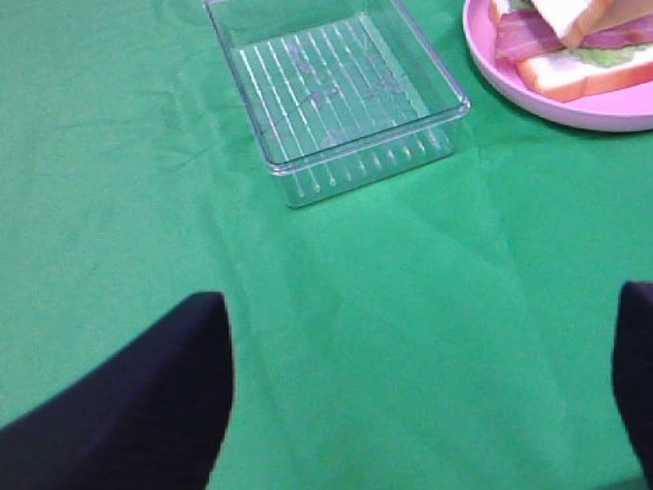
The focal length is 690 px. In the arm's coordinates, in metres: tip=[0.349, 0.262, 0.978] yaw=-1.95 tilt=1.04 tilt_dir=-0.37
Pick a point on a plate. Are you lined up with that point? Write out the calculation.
Plate: at (610, 119)
Going straight down, the gripper lands: below the image
Offset right in the image ≈ 0.131 m
Offset up in the image ≈ 0.256 m
Image right, in the arm's axes = (cos(yaw), sin(yaw)) = (cos(-1.95), sin(-1.95)) = (-0.370, -0.929)
Image up, in the arm's axes = (-sin(yaw), cos(yaw)) = (0.929, -0.370)
Move = offset right · image right + offset up · image up = 0.131 · (-0.370, -0.929) + 0.256 · (0.929, -0.370) = (0.189, -0.216) m
Target = tip + move = (0.349, 0.262) + (0.189, -0.216) = (0.538, 0.046) m
Distance to move = √(0.189² + (-0.216)²) = 0.287 m
Lined up (within 0.02 m)? 0.287 ≥ 0.02, so no
